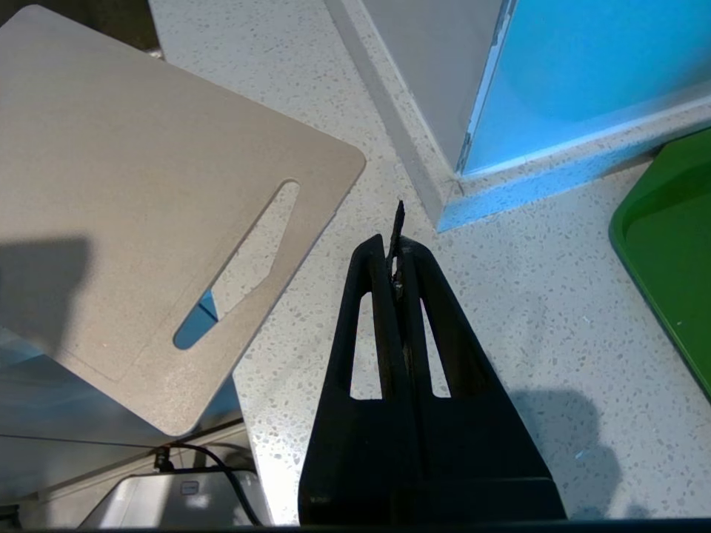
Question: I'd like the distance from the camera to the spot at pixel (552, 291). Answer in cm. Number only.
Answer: 34.8

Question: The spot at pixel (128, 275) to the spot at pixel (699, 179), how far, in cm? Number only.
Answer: 43.9

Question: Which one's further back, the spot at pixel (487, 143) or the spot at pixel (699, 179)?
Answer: spot at pixel (699, 179)

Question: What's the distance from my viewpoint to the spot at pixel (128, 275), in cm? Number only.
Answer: 36.1

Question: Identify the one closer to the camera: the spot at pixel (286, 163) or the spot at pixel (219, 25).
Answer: spot at pixel (286, 163)

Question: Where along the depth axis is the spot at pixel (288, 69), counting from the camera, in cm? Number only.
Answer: 43.9

